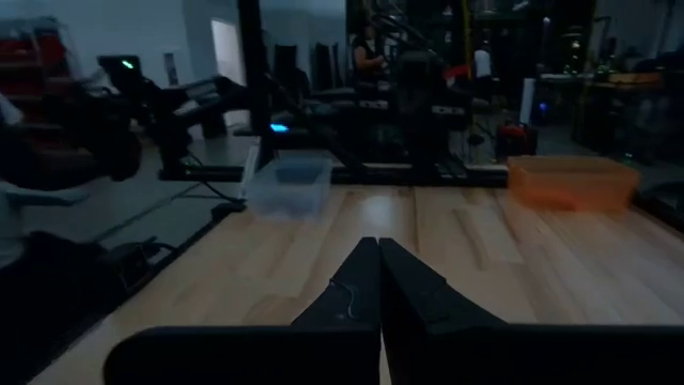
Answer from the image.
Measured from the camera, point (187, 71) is 4992 mm away.
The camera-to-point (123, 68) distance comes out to 735 mm.
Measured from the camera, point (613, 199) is 579 mm away.
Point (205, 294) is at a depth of 400 mm.
